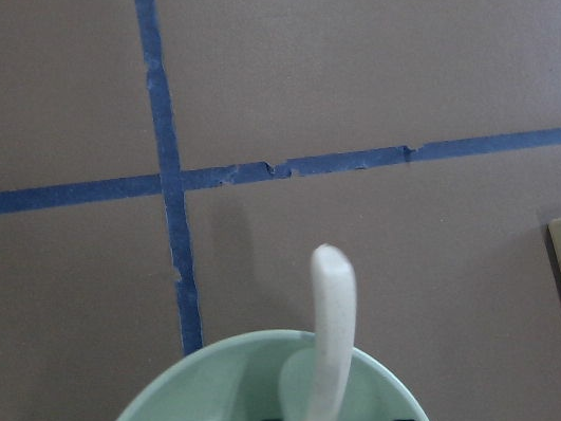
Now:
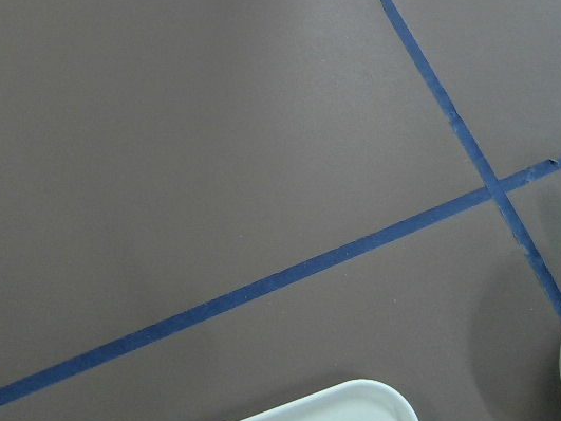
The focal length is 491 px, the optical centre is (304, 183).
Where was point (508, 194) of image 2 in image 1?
[187, 193]
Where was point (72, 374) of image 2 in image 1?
out of view
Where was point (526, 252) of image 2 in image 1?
[178, 279]
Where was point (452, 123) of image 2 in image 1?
[150, 75]
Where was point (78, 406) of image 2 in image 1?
out of view
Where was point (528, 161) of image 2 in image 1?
[235, 157]
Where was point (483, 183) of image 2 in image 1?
[157, 169]
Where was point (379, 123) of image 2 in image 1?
[39, 43]
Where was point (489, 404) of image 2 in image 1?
out of view
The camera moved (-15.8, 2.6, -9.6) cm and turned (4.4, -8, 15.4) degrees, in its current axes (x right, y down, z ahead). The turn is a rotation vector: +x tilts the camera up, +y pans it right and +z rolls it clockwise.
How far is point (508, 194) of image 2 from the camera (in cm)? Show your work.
In image 1: (187, 193)
Lens distortion: small
Corrected for the turn = (187, 193) rotated by (-4.4, 8, -15.4) degrees = (268, 251)
Shift in x = 268 - 508 = -240 px
Pixels from centre = 268 - 304 = -36 px
Depth = (focal length × move right - pixels from centre × move ahead) / shift = (491 × (-15.8) - (-36) × (-9.6)) / (-240) = (-7757.8 - 345.6) / (-240) = -8103.4 / (-240) = 33.8 cm
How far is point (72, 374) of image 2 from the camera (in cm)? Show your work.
In image 1: out of view, so can't triangulate
Estimated depth ≈ 29.3 cm
